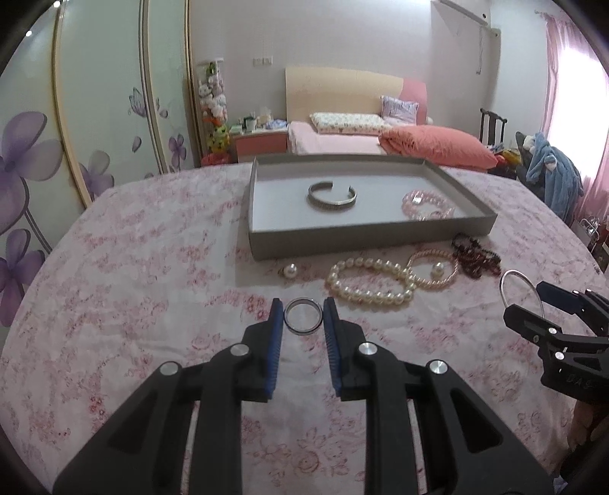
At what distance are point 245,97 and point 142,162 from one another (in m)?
1.234

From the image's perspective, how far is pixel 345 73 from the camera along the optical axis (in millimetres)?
1722

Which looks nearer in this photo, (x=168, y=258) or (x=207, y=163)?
(x=168, y=258)

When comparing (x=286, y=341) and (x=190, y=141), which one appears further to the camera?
(x=190, y=141)

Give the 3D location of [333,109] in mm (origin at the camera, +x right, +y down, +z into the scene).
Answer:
(287, -1321, 1934)

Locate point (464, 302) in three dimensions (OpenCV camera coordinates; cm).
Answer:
(15.5, 5.2, 18.2)

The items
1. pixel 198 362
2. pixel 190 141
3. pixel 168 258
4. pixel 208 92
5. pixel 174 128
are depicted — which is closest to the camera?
pixel 198 362

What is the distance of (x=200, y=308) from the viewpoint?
7.21 inches

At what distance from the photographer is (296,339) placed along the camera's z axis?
0.165 meters

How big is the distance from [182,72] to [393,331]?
2.268 meters

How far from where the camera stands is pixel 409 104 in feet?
6.098

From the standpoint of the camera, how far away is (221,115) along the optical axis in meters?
1.741

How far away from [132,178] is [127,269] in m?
1.132

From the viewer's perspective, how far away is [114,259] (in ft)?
0.739

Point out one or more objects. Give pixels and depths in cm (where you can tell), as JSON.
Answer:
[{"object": "single broad silver ring", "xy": [303, 315]}, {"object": "shallow grey rectangular cardboard tray", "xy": [343, 238], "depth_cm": 22.3}]

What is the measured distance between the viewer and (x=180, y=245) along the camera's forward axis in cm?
24.6

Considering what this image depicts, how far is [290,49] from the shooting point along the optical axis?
5.108ft

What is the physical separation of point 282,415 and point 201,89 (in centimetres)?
221.8
